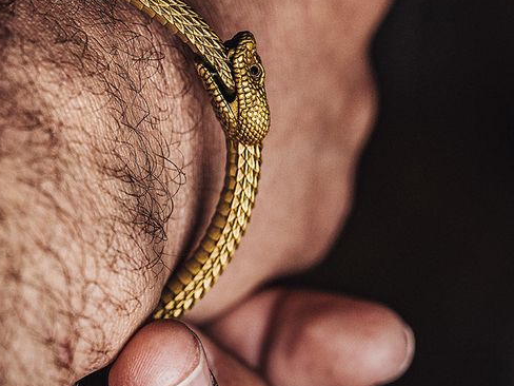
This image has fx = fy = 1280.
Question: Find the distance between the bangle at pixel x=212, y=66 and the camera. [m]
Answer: 0.167 metres

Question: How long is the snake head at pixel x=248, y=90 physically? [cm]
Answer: 1.5 centimetres

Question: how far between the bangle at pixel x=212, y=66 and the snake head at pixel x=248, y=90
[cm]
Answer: 0.6 centimetres

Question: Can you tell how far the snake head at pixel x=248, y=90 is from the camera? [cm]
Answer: 16.7 centimetres

